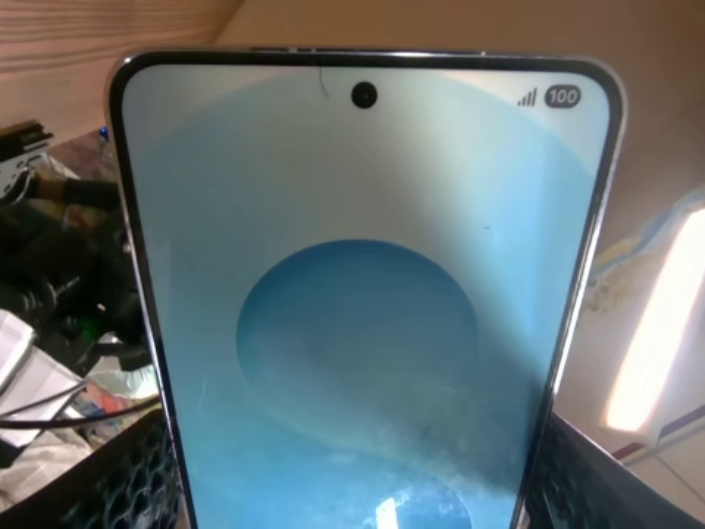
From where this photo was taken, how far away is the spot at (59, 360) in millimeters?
439 mm.
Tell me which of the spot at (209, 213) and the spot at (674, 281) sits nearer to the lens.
The spot at (209, 213).
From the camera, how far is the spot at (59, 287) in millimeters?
409 mm.
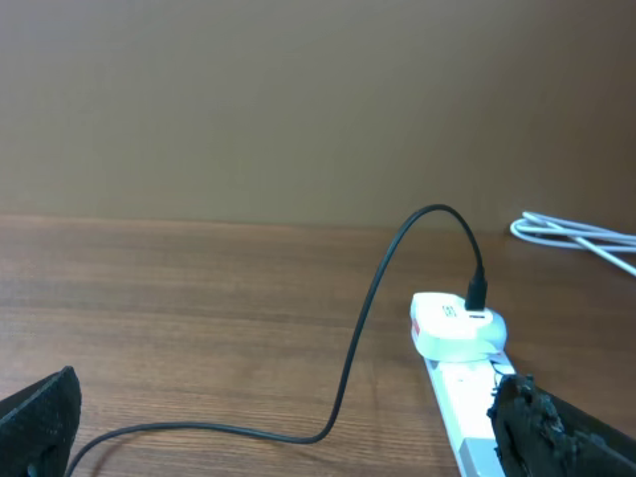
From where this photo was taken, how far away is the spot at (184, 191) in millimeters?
622 mm.
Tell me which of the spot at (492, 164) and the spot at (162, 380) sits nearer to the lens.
The spot at (162, 380).
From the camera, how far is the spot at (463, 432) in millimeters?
291 mm.
